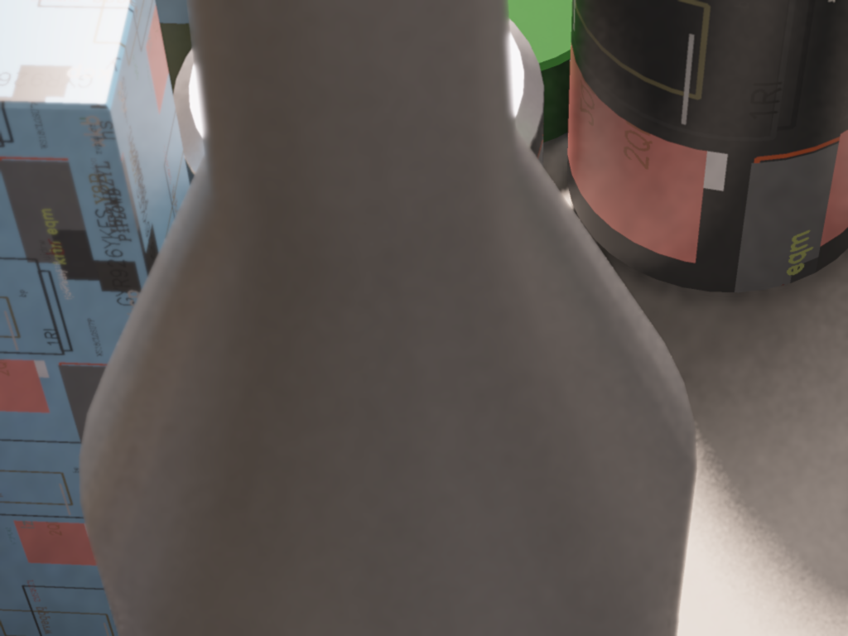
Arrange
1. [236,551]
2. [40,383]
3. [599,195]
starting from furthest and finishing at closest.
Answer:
1. [599,195]
2. [40,383]
3. [236,551]

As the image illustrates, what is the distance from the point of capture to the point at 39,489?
39.6cm

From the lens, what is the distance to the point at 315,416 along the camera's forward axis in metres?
0.20

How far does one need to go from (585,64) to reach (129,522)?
260mm

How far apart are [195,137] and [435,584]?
189 millimetres

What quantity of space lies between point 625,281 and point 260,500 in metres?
0.30

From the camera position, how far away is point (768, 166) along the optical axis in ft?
1.50

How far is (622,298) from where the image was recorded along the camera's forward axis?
0.761 ft

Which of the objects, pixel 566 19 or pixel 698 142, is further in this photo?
pixel 566 19

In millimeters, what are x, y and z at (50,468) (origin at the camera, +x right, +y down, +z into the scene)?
(-73, 29, 390)

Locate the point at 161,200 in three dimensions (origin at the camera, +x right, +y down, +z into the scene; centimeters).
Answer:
(-4.6, -2.1, 35.0)

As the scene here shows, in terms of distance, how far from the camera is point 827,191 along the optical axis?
1.543 ft

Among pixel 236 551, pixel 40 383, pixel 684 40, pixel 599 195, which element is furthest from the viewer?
pixel 599 195

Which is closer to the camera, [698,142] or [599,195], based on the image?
[698,142]

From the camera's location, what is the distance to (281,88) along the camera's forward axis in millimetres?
180

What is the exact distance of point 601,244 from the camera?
1.646 feet

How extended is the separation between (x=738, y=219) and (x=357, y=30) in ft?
1.01

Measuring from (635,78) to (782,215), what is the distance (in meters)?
0.05

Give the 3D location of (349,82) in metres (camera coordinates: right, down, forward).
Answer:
(-0.007, -0.021, 0.178)

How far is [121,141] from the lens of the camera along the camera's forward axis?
31.8 cm

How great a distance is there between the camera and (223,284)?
20.5cm

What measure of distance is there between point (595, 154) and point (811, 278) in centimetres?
6.6

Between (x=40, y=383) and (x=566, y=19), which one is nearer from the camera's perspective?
(x=40, y=383)
